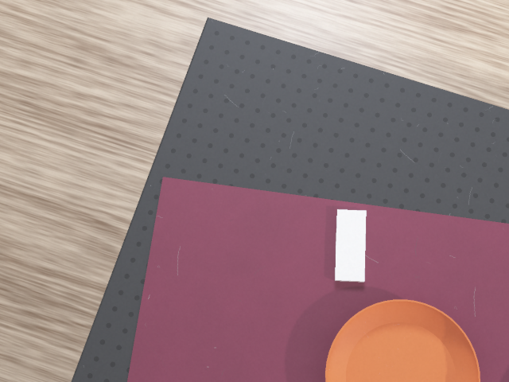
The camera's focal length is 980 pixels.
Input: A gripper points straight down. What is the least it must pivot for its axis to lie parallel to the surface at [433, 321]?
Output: 57°
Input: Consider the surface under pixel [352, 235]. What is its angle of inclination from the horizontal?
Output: 0°
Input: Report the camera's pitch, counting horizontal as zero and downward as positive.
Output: 76°
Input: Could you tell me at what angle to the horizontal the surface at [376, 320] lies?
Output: 29°
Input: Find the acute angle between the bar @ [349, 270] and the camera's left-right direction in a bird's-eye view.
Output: 87°
